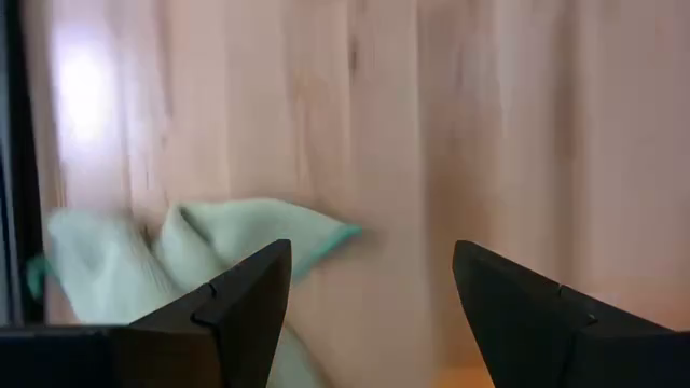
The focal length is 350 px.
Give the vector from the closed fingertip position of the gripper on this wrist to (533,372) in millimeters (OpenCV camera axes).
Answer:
(27, 16, -40)

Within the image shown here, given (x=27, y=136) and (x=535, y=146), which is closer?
(x=535, y=146)

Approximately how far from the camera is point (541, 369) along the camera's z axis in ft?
0.221

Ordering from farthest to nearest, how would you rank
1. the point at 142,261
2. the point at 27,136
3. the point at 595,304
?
the point at 27,136 > the point at 142,261 > the point at 595,304

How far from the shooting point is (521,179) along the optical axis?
0.672 feet

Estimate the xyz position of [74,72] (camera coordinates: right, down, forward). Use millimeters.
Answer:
(-220, -100, 278)

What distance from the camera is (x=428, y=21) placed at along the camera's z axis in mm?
214

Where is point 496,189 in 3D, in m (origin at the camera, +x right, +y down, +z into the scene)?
(0.089, -0.005, 0.208)

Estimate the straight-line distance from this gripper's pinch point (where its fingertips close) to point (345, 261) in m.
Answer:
0.125

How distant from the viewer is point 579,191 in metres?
0.198

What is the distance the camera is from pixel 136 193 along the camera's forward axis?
26.9cm

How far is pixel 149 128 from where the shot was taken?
264mm

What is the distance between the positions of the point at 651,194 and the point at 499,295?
17.2 cm

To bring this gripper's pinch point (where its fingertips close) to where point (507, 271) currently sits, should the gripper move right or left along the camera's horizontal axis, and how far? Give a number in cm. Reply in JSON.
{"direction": "right", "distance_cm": 2.8}

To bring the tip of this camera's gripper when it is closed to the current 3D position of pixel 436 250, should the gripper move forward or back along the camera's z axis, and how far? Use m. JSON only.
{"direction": "forward", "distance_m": 0.109}

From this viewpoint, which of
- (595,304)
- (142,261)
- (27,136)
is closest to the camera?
(595,304)

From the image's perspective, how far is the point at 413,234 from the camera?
0.221 metres

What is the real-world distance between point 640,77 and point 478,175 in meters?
0.099

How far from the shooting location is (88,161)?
0.278m

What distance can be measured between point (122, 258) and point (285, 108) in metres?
0.154

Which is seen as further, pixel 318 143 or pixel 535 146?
pixel 318 143

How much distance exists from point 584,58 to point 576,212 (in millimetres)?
87

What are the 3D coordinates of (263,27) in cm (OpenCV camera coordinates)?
(-5.8, -11.7, 23.9)

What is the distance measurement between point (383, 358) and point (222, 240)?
0.434 ft

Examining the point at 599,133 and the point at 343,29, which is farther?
the point at 343,29

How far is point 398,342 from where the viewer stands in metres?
0.226

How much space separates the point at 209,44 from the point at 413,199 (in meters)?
0.182
